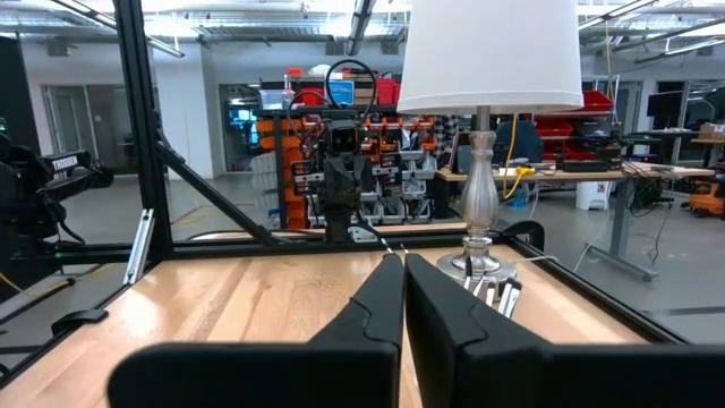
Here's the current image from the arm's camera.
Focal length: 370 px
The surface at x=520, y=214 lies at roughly 3.61 m from the camera.
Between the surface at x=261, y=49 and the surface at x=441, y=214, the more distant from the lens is the surface at x=261, y=49.
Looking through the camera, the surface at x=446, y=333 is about 0.06 m away.
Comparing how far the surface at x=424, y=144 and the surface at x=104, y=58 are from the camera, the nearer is the surface at x=424, y=144.
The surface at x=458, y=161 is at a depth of 2.31 m.
